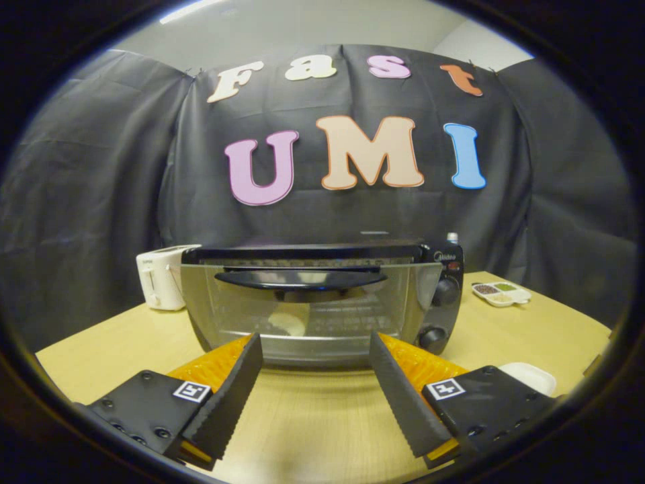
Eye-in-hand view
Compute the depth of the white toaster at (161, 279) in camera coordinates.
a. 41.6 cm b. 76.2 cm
a
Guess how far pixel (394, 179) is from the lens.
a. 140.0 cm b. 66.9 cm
b
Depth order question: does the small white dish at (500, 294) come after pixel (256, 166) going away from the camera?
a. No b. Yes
a
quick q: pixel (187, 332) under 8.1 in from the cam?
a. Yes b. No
b
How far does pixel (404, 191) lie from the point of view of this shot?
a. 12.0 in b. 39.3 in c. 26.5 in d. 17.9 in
c
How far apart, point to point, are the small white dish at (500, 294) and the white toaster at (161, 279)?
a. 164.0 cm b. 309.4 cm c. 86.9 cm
c
